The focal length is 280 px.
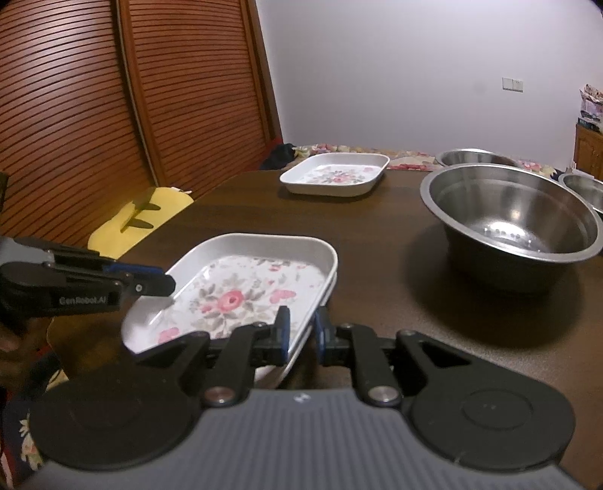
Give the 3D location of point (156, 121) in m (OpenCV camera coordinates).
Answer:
(-0.493, -0.421, 0.771)

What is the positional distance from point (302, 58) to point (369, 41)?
0.563m

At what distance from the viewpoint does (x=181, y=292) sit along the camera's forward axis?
0.203m

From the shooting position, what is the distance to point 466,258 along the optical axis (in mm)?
179

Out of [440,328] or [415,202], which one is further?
[415,202]

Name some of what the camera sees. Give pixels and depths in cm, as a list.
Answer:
- large steel bowl (516, 215): 22.2 cm

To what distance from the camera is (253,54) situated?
110.7cm

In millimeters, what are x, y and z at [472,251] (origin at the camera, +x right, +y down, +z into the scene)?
(113, 3, 163)

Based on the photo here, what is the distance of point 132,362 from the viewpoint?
0.201 feet

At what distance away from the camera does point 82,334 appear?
0.201 meters

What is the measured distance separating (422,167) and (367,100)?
41.25 inches

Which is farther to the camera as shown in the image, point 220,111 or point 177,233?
point 220,111

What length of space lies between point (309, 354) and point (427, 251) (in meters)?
0.146

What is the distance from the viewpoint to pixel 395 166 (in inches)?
47.25

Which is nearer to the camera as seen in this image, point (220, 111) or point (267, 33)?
point (220, 111)

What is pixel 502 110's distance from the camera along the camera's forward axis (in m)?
1.428

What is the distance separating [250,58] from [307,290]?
135.7 cm

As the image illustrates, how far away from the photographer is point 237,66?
105.4cm
